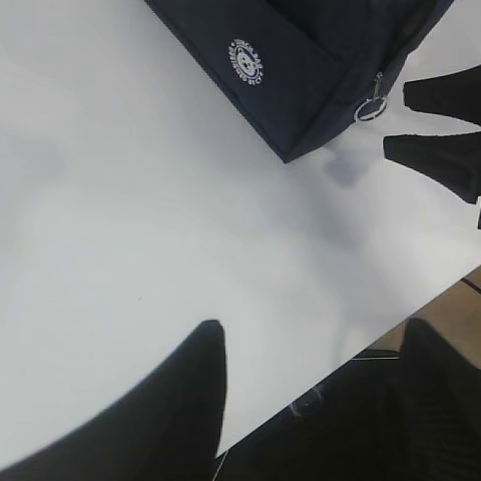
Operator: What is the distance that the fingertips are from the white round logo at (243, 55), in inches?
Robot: 11.7
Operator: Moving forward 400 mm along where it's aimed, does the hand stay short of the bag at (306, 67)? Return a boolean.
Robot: false
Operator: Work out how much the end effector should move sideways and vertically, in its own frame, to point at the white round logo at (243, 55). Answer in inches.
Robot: left 2.0, up 2.3
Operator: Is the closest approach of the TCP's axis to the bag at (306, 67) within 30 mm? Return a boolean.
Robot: false
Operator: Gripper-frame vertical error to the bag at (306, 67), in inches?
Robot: up 2.0
